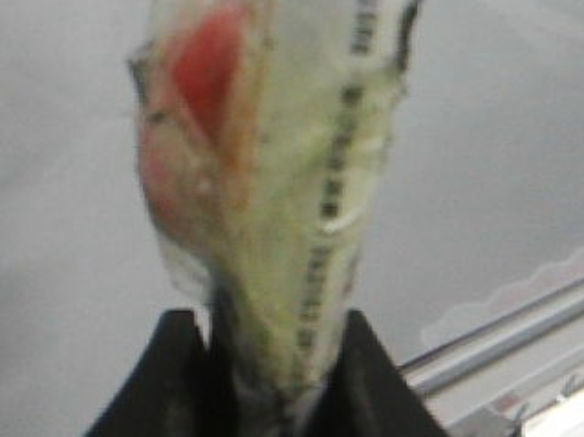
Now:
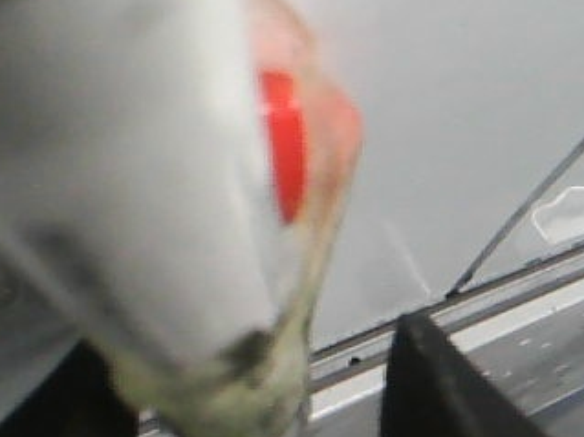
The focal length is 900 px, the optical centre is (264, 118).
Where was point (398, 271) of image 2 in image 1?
hidden
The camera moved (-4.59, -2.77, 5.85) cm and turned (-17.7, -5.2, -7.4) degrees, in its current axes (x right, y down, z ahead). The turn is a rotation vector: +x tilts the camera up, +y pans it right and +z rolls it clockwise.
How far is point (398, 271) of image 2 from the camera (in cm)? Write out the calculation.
Match in image 1: hidden, so can't triangulate
Depth ≈ 17.2 cm
